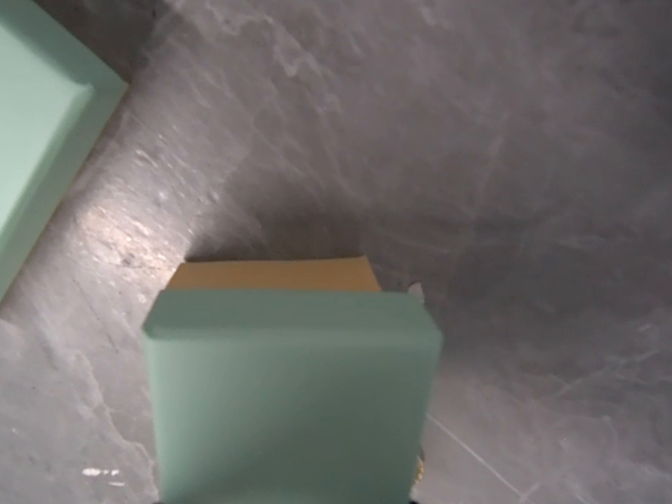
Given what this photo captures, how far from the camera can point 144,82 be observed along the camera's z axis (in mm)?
94

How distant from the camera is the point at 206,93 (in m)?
0.10

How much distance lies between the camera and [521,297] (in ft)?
0.41

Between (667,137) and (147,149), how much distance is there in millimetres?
119

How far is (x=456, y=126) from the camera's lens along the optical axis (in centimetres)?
10.6

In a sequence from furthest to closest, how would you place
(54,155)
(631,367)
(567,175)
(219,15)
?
(631,367), (567,175), (219,15), (54,155)

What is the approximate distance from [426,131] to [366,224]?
0.02 m

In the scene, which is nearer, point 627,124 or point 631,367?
point 627,124

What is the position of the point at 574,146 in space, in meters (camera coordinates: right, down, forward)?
(0.053, -0.022, 0.111)

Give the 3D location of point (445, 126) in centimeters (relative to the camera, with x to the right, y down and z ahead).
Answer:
(2.4, -2.6, 10.6)

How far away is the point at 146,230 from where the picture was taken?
0.10 m

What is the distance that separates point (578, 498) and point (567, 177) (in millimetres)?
102

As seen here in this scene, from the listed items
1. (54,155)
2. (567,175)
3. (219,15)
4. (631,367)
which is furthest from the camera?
(631,367)

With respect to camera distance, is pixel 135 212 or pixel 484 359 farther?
pixel 484 359

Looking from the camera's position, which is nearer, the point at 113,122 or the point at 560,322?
the point at 113,122

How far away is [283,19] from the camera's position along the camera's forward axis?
94 mm

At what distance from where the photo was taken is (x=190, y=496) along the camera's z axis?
0.08 metres

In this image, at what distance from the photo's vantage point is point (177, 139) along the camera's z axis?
3.88 inches

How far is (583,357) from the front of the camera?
5.22 inches

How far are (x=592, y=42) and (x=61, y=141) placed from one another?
0.11m

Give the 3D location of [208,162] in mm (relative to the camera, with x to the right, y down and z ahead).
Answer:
(-31, -20, 101)

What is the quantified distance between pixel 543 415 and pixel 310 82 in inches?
4.39

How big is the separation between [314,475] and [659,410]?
4.54 inches
